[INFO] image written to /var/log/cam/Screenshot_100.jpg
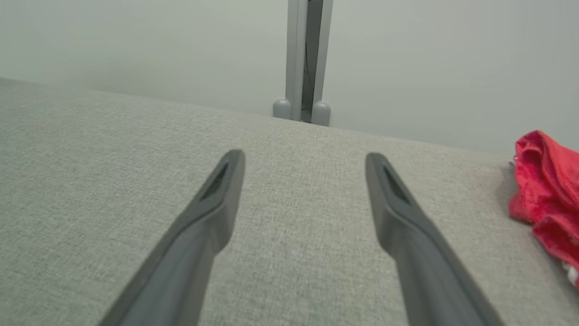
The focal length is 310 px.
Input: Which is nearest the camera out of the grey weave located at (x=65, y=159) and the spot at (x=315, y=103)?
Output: the grey weave located at (x=65, y=159)
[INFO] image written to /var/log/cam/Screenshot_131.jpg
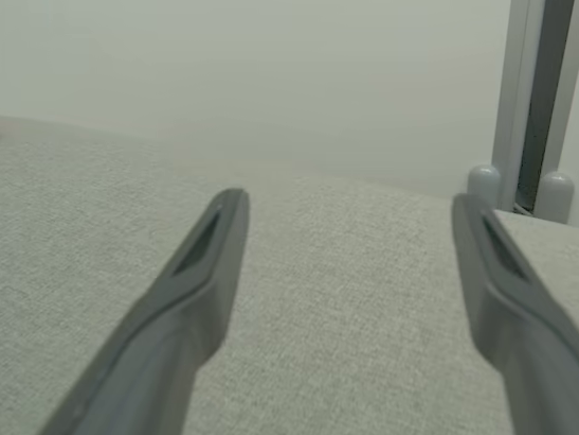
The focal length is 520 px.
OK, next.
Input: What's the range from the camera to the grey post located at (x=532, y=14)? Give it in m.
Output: roughly 0.509 m
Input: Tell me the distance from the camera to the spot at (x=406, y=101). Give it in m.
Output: roughly 0.619 m
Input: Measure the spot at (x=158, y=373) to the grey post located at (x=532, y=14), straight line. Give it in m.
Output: roughly 0.567 m
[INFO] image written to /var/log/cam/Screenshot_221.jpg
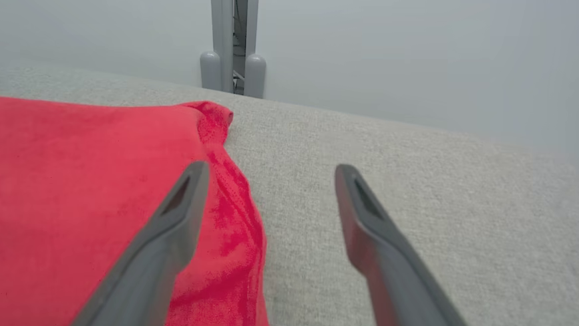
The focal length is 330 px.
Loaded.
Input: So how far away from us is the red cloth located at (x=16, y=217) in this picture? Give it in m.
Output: roughly 0.131 m
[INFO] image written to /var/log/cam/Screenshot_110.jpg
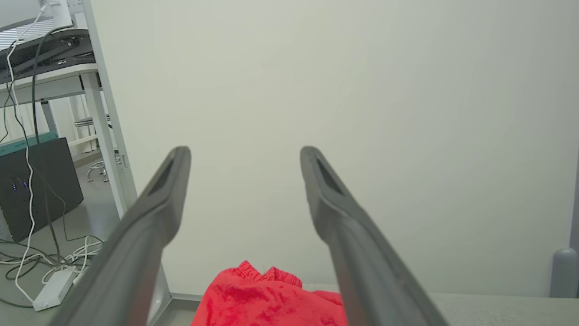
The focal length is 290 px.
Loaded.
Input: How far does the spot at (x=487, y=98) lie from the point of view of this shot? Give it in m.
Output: roughly 0.549 m
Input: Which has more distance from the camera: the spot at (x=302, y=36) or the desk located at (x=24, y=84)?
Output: the desk located at (x=24, y=84)
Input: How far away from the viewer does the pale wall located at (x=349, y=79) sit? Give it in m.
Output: roughly 0.583 m
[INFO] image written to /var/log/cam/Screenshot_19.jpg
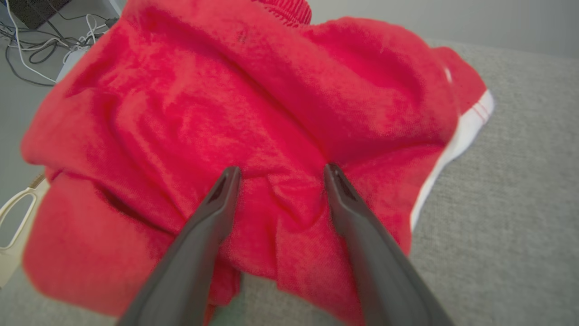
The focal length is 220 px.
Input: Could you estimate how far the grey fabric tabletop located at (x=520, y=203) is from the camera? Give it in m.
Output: roughly 0.079 m
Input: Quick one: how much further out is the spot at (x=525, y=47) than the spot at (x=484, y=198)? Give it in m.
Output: roughly 0.049 m
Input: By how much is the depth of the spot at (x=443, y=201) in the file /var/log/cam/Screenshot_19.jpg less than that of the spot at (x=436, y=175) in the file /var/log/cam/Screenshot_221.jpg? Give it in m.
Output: 0.159 m
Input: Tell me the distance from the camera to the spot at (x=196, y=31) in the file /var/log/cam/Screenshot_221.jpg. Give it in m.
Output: roughly 0.567 m
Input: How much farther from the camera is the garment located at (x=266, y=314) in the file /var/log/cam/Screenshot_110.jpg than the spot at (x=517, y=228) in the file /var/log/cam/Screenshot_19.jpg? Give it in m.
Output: 0.241 m
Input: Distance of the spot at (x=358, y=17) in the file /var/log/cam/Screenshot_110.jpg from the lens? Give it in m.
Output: roughly 0.546 m
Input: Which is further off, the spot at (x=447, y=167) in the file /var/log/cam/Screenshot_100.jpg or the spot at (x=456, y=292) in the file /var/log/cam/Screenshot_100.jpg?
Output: the spot at (x=447, y=167) in the file /var/log/cam/Screenshot_100.jpg
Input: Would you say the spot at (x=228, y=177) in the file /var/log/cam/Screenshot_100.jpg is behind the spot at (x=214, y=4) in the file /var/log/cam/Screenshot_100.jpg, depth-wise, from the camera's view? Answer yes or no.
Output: no
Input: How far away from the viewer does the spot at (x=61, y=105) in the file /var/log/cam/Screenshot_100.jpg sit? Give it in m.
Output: roughly 0.321 m
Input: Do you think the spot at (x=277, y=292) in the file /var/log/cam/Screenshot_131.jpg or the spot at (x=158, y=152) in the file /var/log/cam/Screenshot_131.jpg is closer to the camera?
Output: the spot at (x=277, y=292) in the file /var/log/cam/Screenshot_131.jpg
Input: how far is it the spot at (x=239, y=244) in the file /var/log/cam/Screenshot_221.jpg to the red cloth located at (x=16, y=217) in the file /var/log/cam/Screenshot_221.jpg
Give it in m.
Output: roughly 0.097 m
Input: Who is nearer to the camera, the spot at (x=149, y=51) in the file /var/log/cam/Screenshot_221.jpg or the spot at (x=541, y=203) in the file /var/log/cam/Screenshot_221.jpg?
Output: the spot at (x=541, y=203) in the file /var/log/cam/Screenshot_221.jpg
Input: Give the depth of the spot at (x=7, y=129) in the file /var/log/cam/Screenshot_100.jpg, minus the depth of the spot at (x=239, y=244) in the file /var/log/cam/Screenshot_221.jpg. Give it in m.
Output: 0.117 m
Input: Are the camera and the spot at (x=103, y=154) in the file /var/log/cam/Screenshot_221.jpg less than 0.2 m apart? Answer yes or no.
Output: yes
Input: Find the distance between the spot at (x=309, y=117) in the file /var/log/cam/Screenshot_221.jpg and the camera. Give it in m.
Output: roughly 0.288 m
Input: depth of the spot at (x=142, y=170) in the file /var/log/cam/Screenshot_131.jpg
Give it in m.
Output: roughly 0.389 m
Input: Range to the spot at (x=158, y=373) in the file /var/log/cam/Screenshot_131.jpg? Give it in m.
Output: roughly 0.071 m
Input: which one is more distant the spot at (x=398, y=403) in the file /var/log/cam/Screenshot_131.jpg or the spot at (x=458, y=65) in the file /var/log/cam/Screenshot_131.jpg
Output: the spot at (x=458, y=65) in the file /var/log/cam/Screenshot_131.jpg
